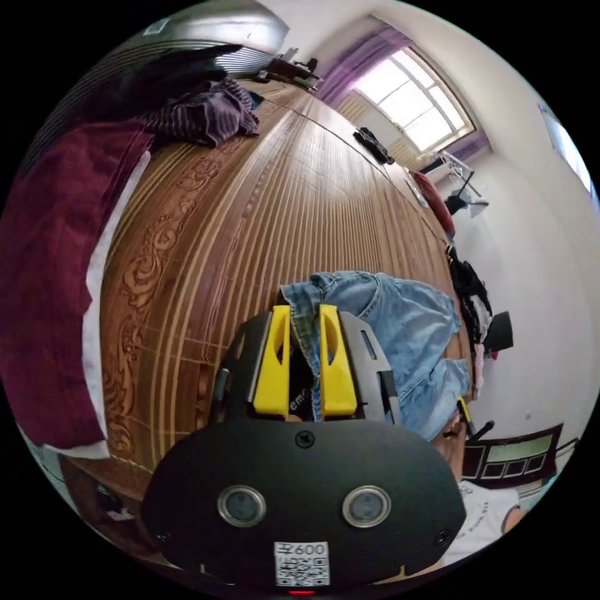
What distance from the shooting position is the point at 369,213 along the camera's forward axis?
0.464 m

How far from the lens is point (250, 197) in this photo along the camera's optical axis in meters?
0.241

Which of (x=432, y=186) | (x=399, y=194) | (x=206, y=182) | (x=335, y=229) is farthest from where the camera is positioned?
(x=432, y=186)

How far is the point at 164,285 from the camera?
153 millimetres

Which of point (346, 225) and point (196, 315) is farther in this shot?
point (346, 225)

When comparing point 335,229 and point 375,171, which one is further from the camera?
point 375,171

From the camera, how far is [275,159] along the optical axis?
30.0 cm

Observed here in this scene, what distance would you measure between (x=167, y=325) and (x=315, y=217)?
30.2 centimetres

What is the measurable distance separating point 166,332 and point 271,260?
0.157 m

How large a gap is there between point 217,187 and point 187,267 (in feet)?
0.467

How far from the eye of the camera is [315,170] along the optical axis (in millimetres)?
371

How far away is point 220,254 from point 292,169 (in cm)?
28.2

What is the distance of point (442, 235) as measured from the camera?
1.119m

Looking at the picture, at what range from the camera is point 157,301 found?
5.75 inches

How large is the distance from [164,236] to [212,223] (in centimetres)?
6.5

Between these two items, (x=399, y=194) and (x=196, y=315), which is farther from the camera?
(x=399, y=194)

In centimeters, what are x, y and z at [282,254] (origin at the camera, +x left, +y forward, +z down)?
(3.0, 24.7, -7.5)

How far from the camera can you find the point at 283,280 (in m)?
0.237

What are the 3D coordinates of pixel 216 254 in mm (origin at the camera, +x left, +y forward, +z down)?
(105, 194, -64)

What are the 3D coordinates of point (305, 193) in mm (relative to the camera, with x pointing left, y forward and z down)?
(-6, 320, -232)

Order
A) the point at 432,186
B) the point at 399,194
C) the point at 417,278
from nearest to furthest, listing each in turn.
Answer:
the point at 417,278
the point at 399,194
the point at 432,186

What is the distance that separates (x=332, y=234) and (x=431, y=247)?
873 millimetres

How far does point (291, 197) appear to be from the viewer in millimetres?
293
